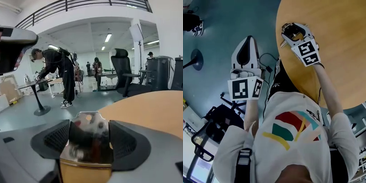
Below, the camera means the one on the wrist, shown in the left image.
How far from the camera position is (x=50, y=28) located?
5.123 ft

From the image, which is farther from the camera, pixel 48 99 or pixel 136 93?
pixel 48 99

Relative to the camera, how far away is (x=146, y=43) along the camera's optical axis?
12.501 feet

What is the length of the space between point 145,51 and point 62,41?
669.5 cm

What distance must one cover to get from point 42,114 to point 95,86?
2.20 meters

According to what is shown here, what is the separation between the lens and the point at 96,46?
4.73m

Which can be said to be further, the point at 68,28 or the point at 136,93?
the point at 68,28

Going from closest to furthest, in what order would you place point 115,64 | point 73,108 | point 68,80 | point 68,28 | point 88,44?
1. point 115,64
2. point 68,80
3. point 73,108
4. point 68,28
5. point 88,44

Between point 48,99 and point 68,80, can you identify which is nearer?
point 68,80

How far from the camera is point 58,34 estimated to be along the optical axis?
2.38 meters

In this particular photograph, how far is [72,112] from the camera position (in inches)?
59.31

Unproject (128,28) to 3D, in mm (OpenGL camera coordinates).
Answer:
(1814, 3016, -2307)

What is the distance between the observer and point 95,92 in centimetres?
245.5

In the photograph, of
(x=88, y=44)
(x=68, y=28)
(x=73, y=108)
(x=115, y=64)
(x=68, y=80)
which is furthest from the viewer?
(x=88, y=44)

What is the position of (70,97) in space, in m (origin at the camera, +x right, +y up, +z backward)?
(-0.489, -0.142, -1.567)

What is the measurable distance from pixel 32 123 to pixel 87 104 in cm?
136.6

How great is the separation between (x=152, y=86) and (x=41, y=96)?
156.95 inches

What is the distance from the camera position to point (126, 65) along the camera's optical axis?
1269 mm

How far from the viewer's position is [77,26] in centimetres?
203.5

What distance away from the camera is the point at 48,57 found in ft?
3.65

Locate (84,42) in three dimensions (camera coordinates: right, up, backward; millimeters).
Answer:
(-476, 3208, -3879)

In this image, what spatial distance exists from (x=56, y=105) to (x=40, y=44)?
362.7cm

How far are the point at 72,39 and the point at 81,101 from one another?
3.53 metres
